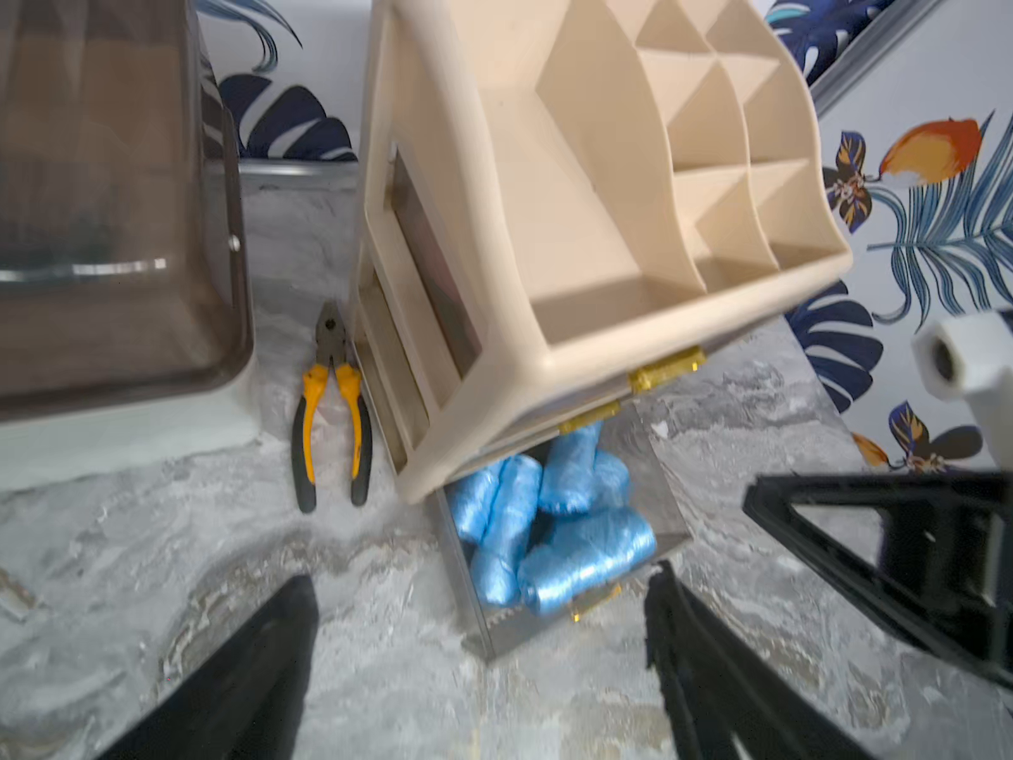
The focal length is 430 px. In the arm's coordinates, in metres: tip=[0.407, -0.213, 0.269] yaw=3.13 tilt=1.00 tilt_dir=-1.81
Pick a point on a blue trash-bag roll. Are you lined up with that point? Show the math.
Blue trash-bag roll: pixel (593, 550)
Going straight down, the gripper lands at: (370, 606)
Gap right in the image ≈ 0.142 m
Gap up in the image ≈ 0.033 m
Image right, in the arm's axes = (cos(yaw), sin(yaw)) = (cos(3.13), sin(3.13)) = (-1.000, 0.012)
Image up, in the arm's axes = (-sin(yaw), cos(yaw)) = (-0.012, -1.000)
Move = gap right × image right + gap up × image up = 0.142 × (-1.000, 0.012) + 0.033 × (-0.012, -1.000) = (-0.142, -0.031) m
Target = tip + move = (0.407, -0.213) + (-0.142, -0.031) = (0.265, -0.244) m
Distance to move = √((-0.142)² + (-0.031)²) = 0.145 m
Lined up (within 0.02 m)? 0.145 ≥ 0.02, so no
